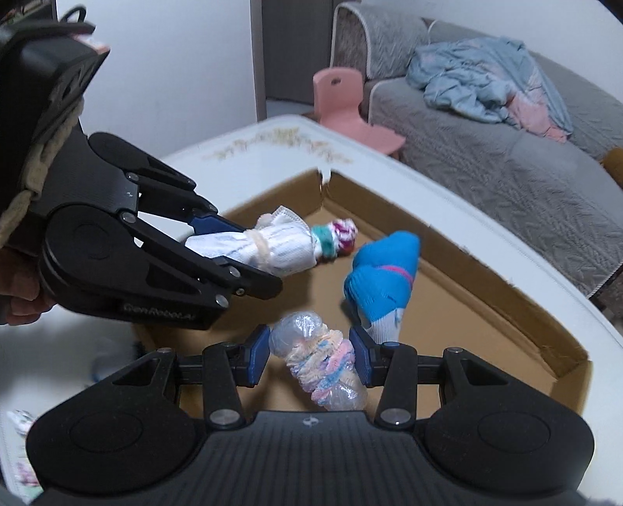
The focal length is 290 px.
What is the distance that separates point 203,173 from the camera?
0.38 metres

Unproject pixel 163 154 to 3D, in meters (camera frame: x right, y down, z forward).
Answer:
(-0.663, -0.509, 1.131)

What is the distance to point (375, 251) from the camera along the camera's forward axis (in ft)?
0.70

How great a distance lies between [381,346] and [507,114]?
1132 millimetres

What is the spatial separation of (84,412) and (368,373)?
0.305 feet

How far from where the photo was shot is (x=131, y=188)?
4.85 inches

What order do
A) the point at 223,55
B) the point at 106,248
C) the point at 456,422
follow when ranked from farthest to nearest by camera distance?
the point at 223,55 → the point at 106,248 → the point at 456,422

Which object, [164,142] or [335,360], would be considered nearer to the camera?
[335,360]

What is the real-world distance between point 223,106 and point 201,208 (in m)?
1.29

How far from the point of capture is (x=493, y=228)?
0.31 metres

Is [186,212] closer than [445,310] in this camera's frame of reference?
Yes

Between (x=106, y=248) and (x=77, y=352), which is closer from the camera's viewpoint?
(x=106, y=248)

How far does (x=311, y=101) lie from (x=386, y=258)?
2099 millimetres

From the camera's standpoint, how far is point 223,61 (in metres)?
1.03

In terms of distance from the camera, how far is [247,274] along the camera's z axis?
0.16 meters

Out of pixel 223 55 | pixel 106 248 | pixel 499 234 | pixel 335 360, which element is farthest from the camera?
pixel 223 55

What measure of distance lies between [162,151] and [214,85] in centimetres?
38.8

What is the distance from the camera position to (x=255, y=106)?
130.5cm

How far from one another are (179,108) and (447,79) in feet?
3.64

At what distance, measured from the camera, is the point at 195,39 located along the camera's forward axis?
34.26 inches

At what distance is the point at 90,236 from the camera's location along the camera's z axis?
3.30 inches

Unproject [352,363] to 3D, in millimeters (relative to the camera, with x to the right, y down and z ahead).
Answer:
(19, 43, 123)

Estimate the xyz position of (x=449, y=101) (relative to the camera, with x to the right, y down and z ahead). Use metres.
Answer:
(0.483, -0.568, 0.790)
